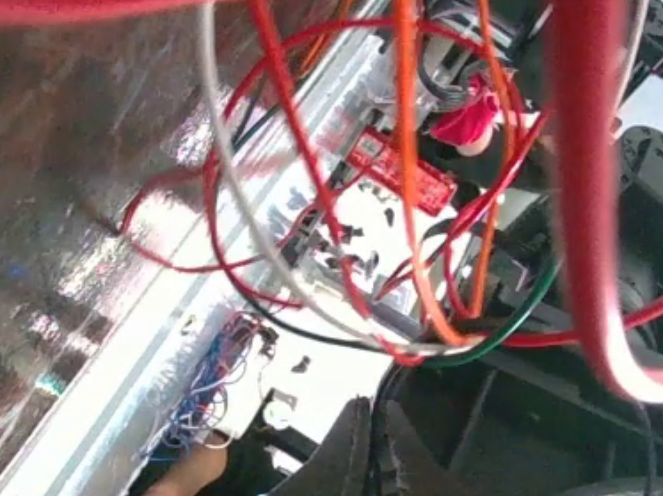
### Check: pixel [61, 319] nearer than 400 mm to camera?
yes

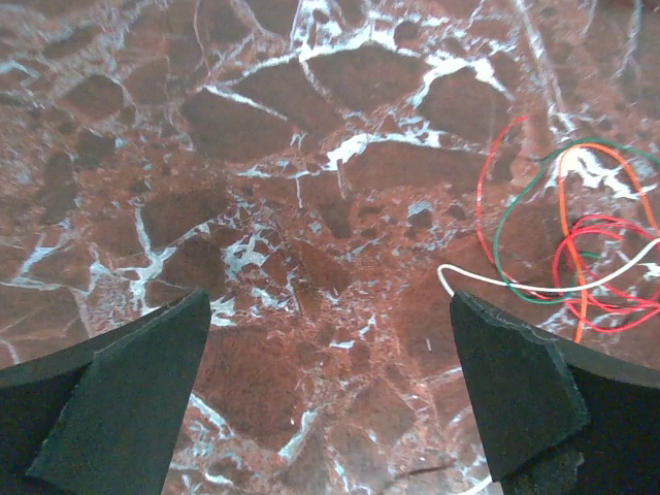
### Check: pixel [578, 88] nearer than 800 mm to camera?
yes

